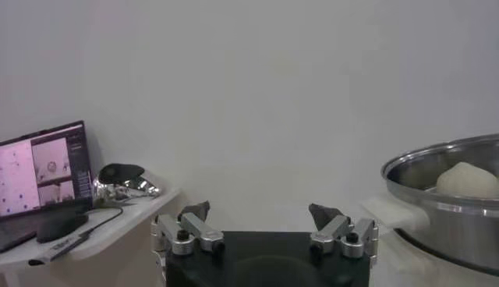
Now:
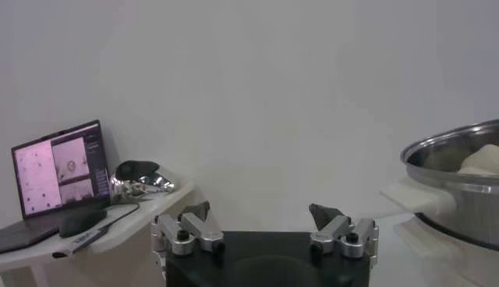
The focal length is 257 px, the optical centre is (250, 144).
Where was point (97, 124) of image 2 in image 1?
[81, 125]
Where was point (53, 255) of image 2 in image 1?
[29, 262]
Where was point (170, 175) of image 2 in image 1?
[155, 180]
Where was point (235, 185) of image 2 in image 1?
[220, 191]
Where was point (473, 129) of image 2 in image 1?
[448, 147]
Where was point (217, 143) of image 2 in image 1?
[204, 149]
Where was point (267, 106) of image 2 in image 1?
[254, 114]
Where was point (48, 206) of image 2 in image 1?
[25, 208]
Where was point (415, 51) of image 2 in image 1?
[399, 67]
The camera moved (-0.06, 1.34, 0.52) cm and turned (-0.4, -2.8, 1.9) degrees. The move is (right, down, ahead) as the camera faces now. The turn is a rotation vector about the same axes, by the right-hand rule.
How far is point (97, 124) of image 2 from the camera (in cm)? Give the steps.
Match in image 1: (81, 125)
Lens distortion: small
Without the rotation = (81, 125) rotated by (0.4, 2.8, -1.9) degrees = (98, 129)
Parallax in y = 129 - 124 = 5 px, too small to triangulate
Depth by eye ≈ 71.7 cm
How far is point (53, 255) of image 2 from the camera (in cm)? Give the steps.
Match in image 1: (29, 262)
Lens distortion: small
Without the rotation = (29, 262) rotated by (0.4, 2.8, -1.9) degrees = (54, 262)
Parallax in y = 262 - 255 = 7 px, too small to triangulate
Depth by eye ≈ 39.8 cm
